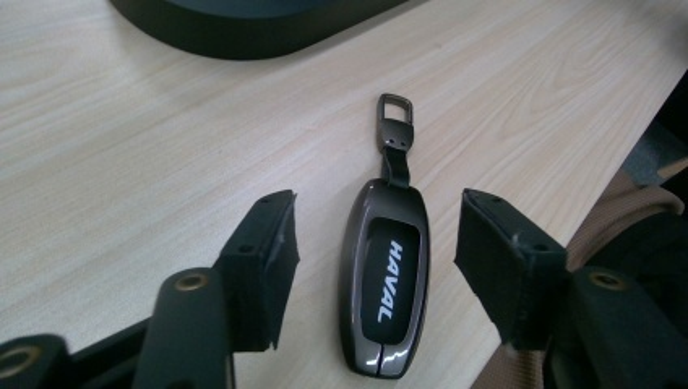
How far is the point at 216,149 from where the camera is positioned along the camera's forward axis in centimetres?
17.7

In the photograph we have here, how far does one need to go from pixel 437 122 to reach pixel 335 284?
12.2 cm

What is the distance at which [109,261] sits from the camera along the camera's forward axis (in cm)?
14.5

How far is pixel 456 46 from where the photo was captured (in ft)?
0.847

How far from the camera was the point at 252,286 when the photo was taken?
72mm

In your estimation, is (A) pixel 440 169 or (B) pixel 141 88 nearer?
(B) pixel 141 88

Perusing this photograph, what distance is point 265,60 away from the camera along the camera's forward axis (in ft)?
0.680

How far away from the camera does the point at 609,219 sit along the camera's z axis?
0.947 ft

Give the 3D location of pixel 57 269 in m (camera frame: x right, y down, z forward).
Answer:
(-0.114, 0.030, 0.139)

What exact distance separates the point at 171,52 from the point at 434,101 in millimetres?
159

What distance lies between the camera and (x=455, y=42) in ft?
0.850

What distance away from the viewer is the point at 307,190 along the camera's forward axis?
180 mm

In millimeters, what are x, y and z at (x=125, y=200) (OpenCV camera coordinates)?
(-97, 2, 156)

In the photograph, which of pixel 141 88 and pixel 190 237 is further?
pixel 141 88

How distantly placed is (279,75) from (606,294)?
0.617 feet

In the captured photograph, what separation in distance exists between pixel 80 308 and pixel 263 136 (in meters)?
0.109

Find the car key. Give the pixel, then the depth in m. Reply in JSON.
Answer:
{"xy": [388, 279], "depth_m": 0.155}

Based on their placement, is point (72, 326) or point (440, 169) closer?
point (72, 326)
